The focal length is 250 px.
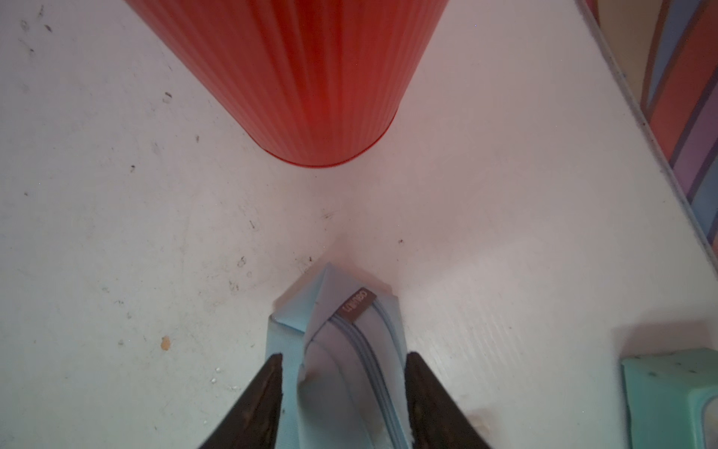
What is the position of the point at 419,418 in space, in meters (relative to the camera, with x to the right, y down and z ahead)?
(0.023, 0.058, 0.080)

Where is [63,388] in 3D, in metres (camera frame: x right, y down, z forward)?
(-0.167, 0.092, 0.148)

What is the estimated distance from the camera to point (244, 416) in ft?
0.208

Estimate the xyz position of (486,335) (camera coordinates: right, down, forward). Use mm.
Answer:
(83, 62, 148)

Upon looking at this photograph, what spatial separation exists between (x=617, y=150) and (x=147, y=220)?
0.287 meters

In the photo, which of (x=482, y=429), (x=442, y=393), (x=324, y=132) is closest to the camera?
(x=442, y=393)

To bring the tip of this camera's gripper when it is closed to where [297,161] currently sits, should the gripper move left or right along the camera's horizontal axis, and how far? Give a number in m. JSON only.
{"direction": "left", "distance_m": 0.026}

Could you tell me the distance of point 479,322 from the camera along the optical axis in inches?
5.82

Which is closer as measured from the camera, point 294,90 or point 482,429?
point 294,90

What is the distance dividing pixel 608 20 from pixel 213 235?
0.272 meters

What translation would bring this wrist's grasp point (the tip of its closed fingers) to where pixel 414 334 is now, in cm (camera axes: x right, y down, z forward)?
(4.2, 1.1, 5.3)

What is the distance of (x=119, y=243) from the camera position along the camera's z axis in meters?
0.150

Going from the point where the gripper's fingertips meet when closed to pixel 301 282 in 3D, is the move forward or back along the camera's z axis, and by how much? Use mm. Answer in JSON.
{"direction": "forward", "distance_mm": 55}

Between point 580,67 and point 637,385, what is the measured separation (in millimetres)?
176

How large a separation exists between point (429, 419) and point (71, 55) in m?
0.258

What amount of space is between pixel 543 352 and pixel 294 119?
18.1cm

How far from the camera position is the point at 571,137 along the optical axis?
0.152 metres

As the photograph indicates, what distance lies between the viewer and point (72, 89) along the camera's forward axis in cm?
15.4

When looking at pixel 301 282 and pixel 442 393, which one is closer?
pixel 442 393

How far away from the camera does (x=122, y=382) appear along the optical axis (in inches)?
5.81

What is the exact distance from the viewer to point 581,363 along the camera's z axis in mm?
147

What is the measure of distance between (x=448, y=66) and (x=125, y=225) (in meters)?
0.215

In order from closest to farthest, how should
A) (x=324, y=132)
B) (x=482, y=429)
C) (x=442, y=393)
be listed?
(x=442, y=393) < (x=324, y=132) < (x=482, y=429)

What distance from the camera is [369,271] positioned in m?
0.149

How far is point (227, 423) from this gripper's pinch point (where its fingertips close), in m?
0.043

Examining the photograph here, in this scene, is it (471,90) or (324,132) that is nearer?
(324,132)

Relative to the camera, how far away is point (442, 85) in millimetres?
152
